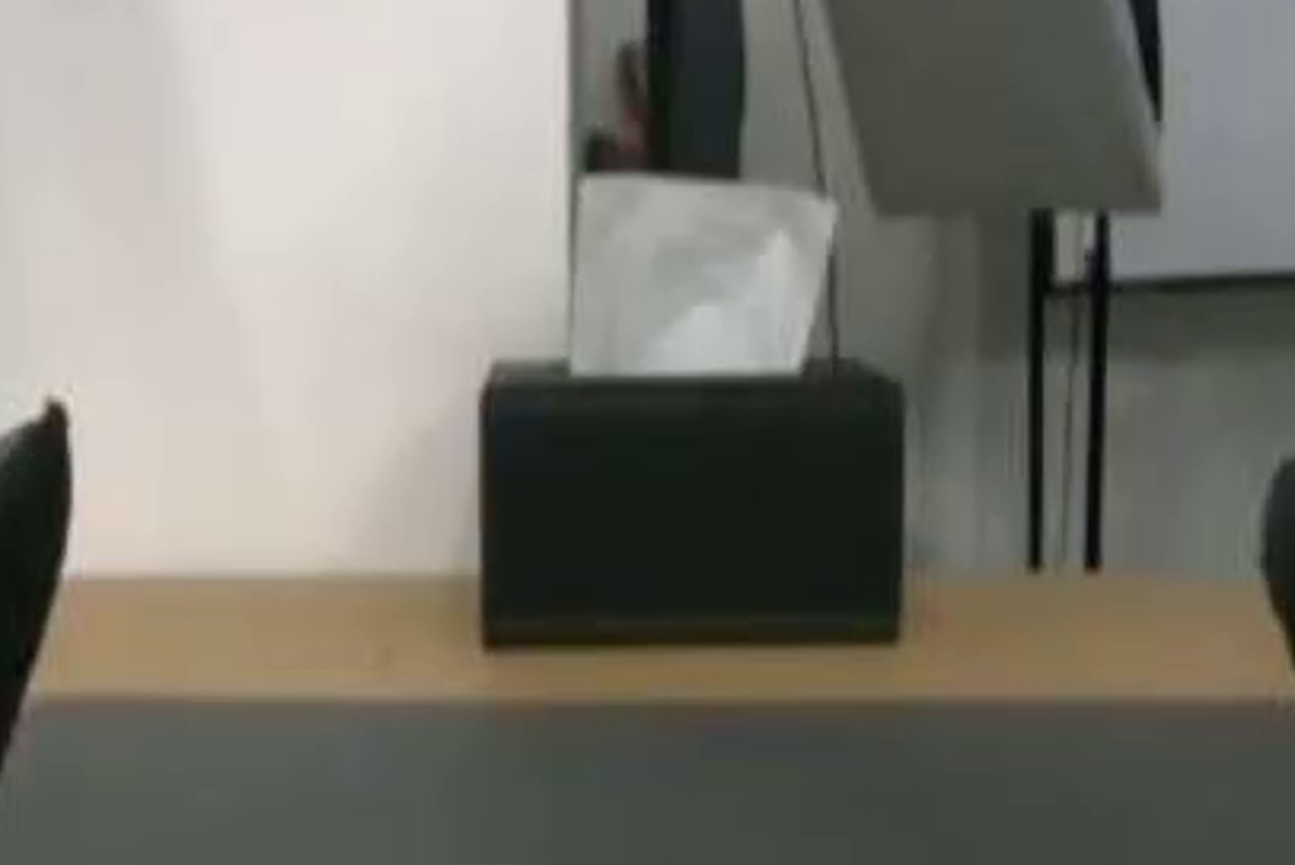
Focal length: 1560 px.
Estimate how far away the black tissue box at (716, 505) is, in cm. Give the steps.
Real size ~ 19.5 cm
Edges: (483, 505), (904, 505)
Apparent size = 904 - 483 = 421 px
Depth = focal length * real size / apparent size = 1560 * 19.5 / 421 = 72.3 cm
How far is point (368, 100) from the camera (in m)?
0.858
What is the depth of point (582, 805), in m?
0.541
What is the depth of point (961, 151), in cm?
199.8
